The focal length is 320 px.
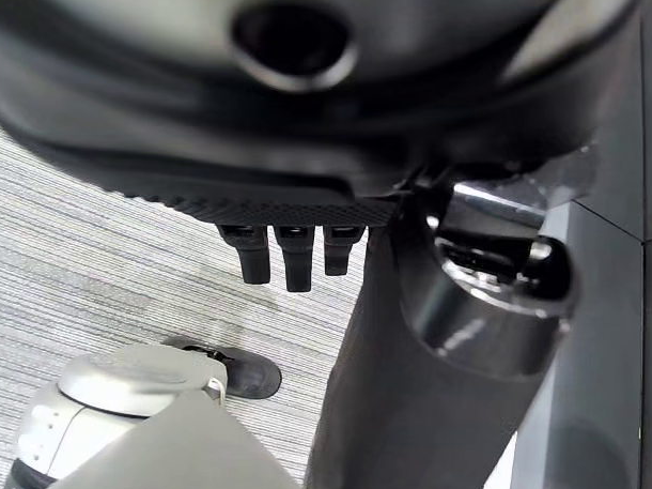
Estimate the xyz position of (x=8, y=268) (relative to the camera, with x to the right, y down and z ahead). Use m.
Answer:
(-0.459, 0.035, 0.491)

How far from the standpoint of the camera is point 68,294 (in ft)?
1.66

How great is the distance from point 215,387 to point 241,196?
1.019ft

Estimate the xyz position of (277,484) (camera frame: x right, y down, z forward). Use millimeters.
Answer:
(-22, 109, 145)

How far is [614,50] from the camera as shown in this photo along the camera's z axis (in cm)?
4.7

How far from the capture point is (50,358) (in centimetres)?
48.5

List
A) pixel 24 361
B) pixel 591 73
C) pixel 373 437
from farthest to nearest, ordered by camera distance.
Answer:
pixel 24 361 → pixel 373 437 → pixel 591 73

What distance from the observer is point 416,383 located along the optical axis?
0.06 meters

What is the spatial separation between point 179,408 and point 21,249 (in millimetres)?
476

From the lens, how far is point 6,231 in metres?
0.50

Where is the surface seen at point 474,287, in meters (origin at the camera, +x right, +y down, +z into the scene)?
(0.025, 0.007, 0.053)

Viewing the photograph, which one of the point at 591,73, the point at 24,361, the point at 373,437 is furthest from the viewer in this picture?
the point at 24,361

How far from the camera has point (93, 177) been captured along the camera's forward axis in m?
0.06

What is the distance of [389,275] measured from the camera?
66 millimetres

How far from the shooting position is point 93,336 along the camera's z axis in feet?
1.65

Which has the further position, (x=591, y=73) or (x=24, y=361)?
(x=24, y=361)

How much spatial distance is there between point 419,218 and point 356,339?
3.4 cm

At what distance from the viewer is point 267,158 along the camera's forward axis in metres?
0.06

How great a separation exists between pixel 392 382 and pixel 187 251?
1.817 feet

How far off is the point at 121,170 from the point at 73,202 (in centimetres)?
58.8

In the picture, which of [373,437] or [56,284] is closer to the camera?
[373,437]

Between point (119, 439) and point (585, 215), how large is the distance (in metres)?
0.80

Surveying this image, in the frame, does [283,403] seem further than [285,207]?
Yes
